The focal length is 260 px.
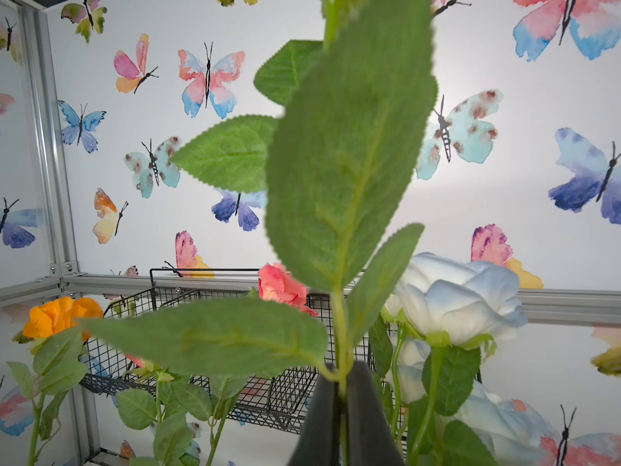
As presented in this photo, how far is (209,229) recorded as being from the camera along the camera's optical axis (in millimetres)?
531

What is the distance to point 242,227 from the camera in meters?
0.504

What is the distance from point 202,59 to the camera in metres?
0.495

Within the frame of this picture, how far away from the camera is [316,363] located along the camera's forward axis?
0.078 meters

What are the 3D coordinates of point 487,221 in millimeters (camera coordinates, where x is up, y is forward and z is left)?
(16, 354, -258)

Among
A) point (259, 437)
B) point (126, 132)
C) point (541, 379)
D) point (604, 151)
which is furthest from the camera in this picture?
point (126, 132)

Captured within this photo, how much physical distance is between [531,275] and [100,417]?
0.942 m

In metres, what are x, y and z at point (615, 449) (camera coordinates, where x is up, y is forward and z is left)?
(-0.273, 0.311, -0.412)

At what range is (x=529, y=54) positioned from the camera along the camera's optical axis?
0.313m

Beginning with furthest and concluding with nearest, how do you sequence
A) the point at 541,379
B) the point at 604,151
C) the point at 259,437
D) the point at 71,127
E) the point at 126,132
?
the point at 71,127 → the point at 126,132 → the point at 259,437 → the point at 541,379 → the point at 604,151

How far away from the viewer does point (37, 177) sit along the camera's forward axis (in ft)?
2.044

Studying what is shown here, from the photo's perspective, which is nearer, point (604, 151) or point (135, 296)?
point (604, 151)

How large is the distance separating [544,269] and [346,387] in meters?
0.403

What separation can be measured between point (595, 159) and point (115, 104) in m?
0.830

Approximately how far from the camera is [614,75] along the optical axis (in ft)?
0.928

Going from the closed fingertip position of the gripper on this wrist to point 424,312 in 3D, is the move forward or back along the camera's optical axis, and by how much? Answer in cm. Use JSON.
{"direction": "forward", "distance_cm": 5.3}

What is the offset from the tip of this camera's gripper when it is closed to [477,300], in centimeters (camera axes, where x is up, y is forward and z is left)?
(1.6, 3.6, -7.9)

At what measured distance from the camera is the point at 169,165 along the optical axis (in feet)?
1.815

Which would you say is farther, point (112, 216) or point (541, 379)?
point (112, 216)

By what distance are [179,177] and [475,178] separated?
530mm

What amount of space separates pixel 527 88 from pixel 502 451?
39.0 centimetres

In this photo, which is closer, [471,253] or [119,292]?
[471,253]

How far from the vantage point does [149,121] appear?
1.818 ft

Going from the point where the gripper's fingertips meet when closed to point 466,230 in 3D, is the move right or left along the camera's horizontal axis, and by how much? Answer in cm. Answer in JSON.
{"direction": "right", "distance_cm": 22.2}

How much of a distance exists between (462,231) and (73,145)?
80.8 centimetres

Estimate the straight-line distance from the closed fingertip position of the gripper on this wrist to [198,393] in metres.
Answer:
0.262

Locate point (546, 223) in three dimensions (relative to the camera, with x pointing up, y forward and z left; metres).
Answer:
(0.012, 0.326, -0.325)
